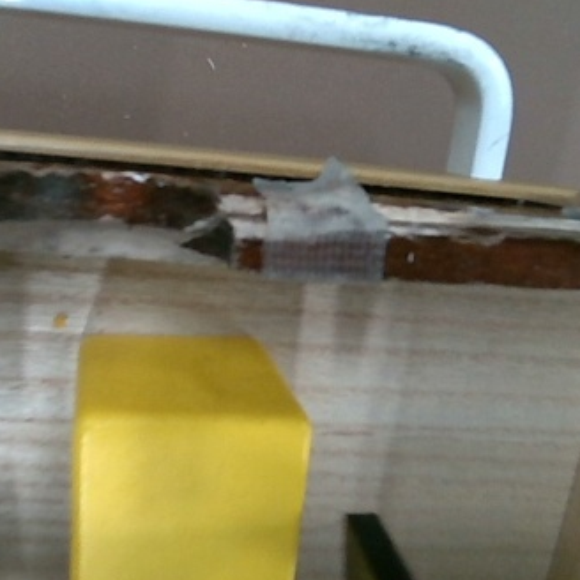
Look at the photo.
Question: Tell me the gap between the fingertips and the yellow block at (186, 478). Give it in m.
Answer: about 0.041 m

